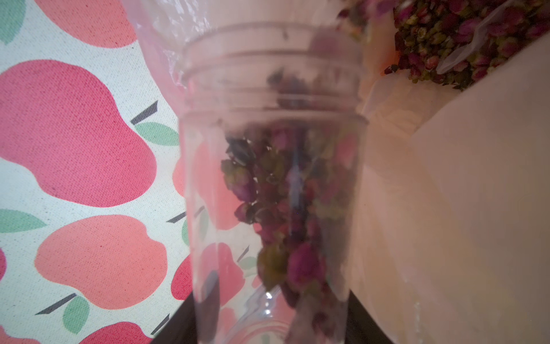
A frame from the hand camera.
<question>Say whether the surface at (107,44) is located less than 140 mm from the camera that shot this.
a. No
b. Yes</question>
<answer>a.</answer>
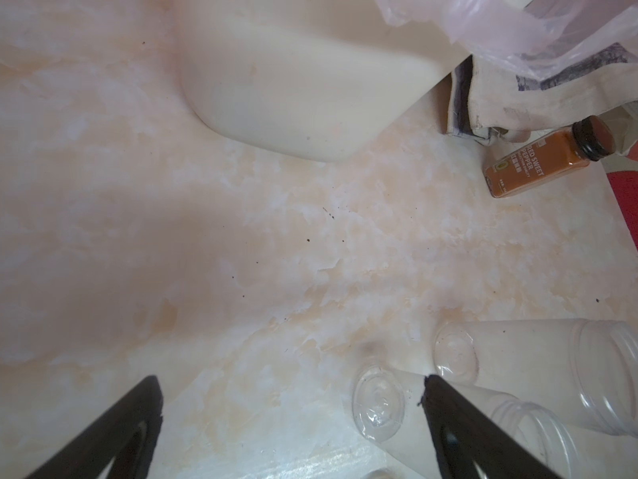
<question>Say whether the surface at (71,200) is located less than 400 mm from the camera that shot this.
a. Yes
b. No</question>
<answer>a.</answer>
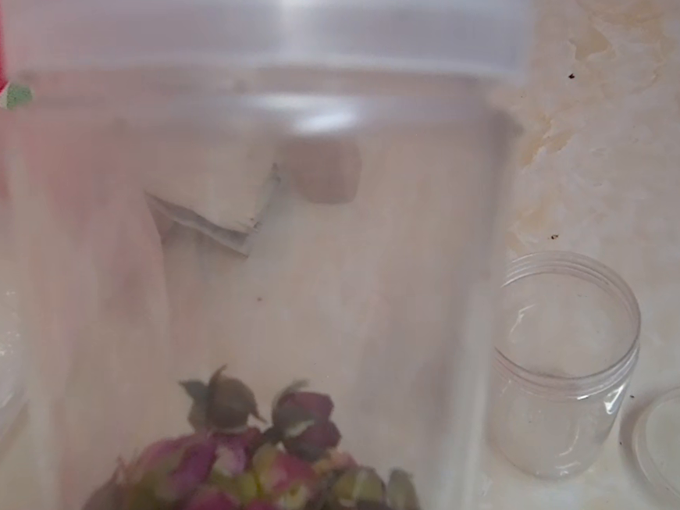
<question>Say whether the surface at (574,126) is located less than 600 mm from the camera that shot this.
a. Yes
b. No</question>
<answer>a.</answer>
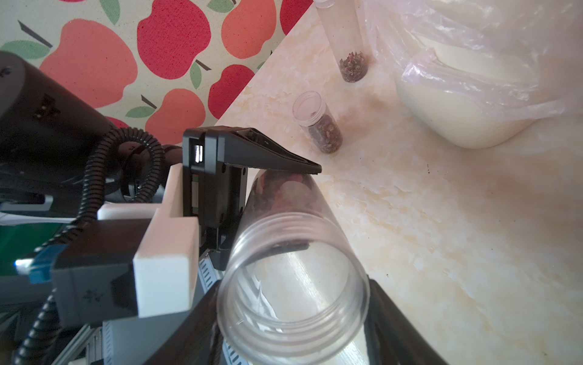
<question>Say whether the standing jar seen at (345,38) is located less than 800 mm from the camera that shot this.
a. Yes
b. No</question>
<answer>a.</answer>
